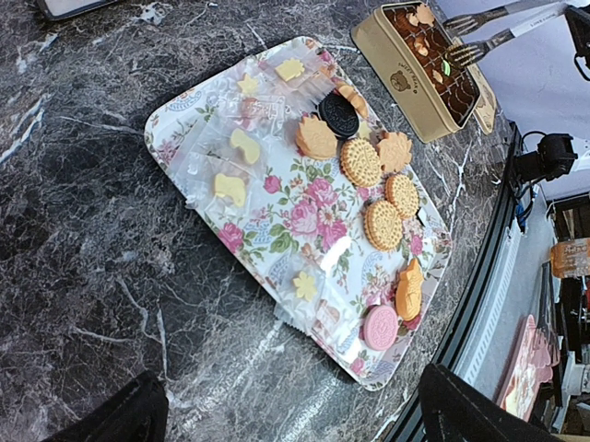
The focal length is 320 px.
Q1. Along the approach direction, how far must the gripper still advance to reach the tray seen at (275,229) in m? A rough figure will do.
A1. About 0.15 metres.

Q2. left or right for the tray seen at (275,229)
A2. Left.

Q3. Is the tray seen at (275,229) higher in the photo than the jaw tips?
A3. Yes.

